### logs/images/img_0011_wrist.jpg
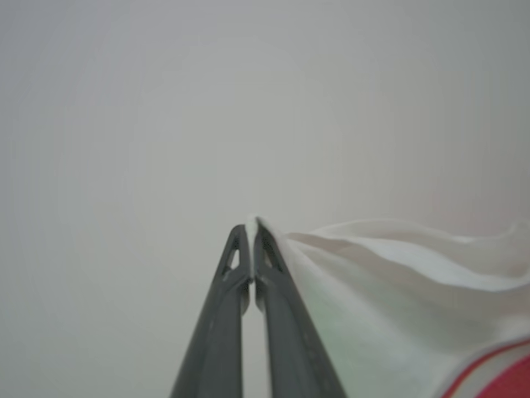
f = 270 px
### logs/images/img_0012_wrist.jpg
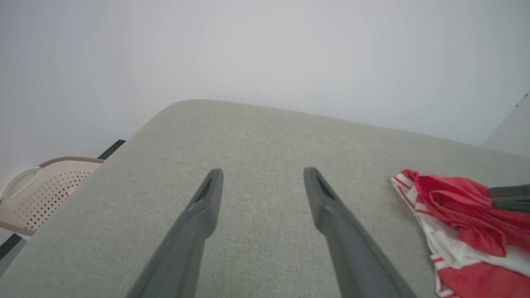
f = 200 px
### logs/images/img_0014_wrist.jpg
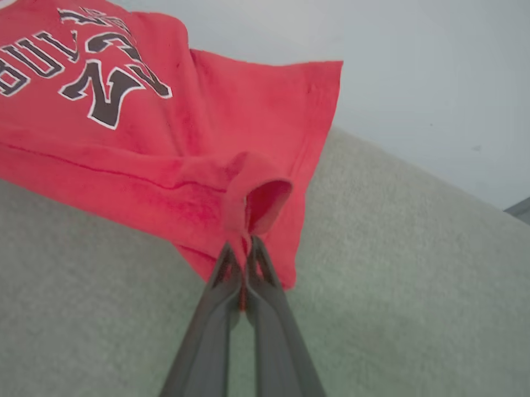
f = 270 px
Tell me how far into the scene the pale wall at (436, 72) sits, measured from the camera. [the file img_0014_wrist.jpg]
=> 33.8 centimeters
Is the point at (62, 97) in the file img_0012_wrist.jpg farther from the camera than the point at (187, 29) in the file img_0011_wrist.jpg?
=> yes
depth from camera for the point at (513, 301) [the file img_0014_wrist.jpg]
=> 22.2 centimeters
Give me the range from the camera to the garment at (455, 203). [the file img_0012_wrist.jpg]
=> 22.2 centimeters
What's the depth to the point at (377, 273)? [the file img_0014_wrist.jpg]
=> 20.0 centimeters
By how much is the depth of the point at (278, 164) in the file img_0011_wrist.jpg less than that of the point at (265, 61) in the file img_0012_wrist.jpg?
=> 10.7 centimeters
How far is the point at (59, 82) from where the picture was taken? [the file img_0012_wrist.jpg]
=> 57.1 centimeters
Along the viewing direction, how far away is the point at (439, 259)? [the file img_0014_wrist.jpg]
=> 22.3 centimeters
